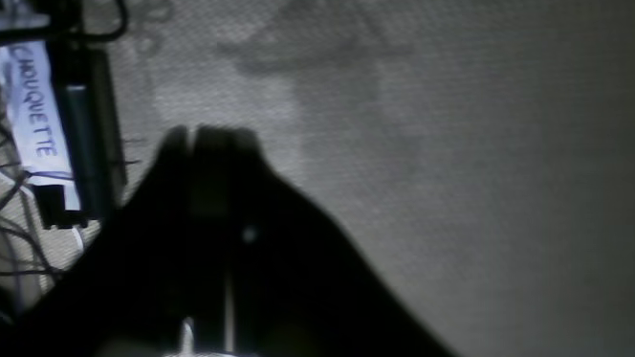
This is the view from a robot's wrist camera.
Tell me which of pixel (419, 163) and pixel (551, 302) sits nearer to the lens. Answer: pixel (419, 163)
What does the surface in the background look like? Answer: Grey, woven-looking fabric texture
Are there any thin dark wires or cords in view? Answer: Yes, along the left side
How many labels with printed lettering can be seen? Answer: There is one label with printed lettering.
